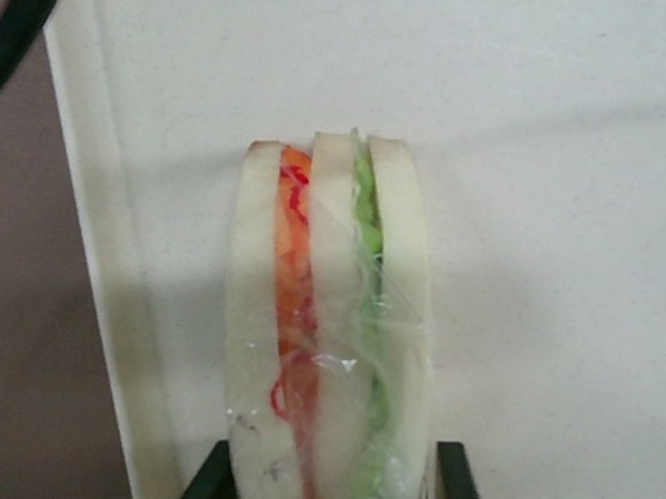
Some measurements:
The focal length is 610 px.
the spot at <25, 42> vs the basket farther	not in the image
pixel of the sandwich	<329, 407>
